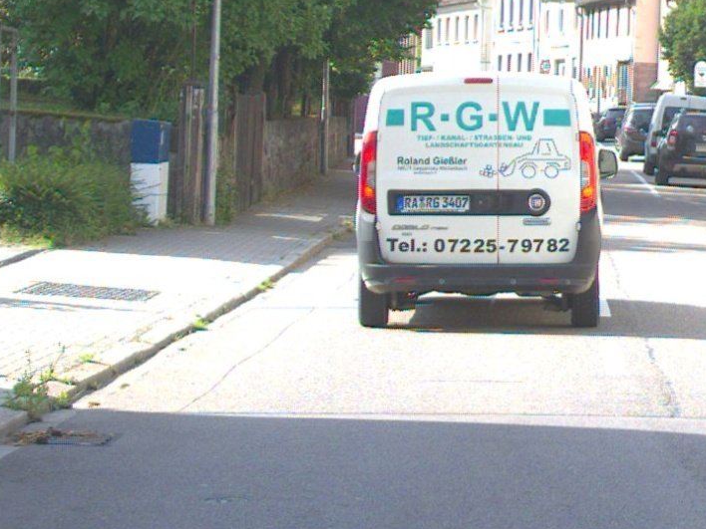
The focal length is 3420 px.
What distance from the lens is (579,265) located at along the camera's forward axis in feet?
77.9

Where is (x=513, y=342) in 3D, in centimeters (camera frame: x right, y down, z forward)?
(108, 52, 2294)

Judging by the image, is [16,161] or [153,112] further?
[153,112]

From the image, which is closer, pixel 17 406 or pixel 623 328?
pixel 17 406

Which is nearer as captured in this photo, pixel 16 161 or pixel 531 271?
pixel 531 271

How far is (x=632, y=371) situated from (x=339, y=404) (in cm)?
318

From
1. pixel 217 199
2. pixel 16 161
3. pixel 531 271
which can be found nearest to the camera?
pixel 531 271

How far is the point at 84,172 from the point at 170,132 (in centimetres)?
430

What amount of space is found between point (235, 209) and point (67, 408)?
76.2 ft

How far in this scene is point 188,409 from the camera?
1773 centimetres

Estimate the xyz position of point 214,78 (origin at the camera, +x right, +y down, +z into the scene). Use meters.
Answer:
(-1.69, -2.27, 42.02)

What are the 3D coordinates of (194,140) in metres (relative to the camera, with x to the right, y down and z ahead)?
(-1.78, -1.39, 38.77)

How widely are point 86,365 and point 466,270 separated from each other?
15.8 feet

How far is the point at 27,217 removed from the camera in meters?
34.3

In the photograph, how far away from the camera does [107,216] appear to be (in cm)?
3437

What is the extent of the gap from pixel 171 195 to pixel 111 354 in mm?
18332

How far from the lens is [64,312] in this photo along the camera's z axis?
2389 centimetres

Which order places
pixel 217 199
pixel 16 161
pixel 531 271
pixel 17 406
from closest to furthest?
pixel 17 406
pixel 531 271
pixel 16 161
pixel 217 199

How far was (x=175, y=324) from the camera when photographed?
928 inches

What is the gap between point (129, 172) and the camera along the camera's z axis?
35161mm

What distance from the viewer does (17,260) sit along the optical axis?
3023cm

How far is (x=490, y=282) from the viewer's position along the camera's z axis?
2373cm

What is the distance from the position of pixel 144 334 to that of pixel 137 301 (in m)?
3.22
